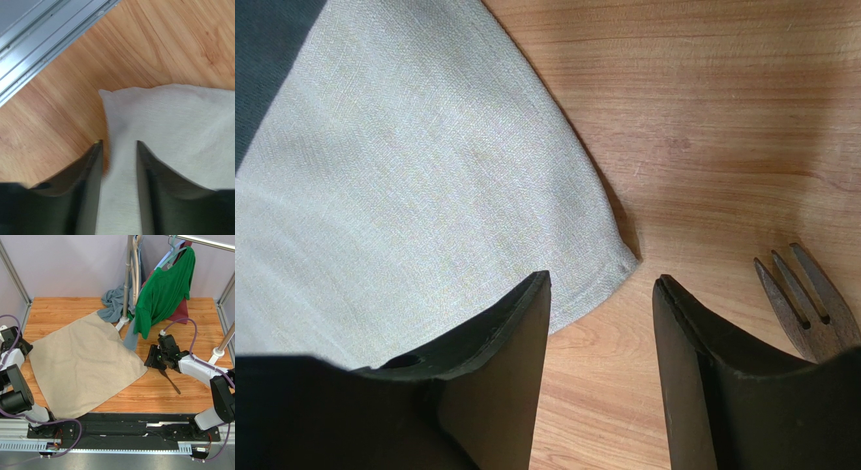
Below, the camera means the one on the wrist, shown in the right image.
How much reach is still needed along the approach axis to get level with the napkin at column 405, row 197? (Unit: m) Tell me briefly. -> The napkin at column 405, row 197: 0.077 m.
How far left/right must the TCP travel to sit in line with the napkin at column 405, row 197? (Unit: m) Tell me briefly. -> 0.105 m to the left, roughly.
